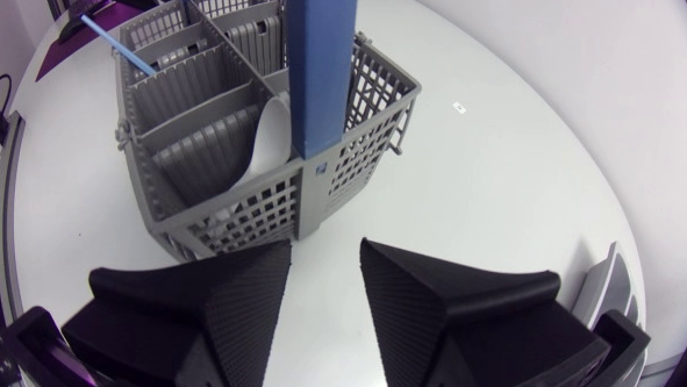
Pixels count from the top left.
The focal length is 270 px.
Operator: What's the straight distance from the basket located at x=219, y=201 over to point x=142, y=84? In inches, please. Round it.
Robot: 5 inches
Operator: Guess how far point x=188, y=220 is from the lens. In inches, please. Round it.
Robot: 3 inches
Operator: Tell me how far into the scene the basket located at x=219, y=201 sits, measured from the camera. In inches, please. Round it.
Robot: 3 inches
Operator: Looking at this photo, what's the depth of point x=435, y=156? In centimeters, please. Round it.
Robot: 27 centimeters
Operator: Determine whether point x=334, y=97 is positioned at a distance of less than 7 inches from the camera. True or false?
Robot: true
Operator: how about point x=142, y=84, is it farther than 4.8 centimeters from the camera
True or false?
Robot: true
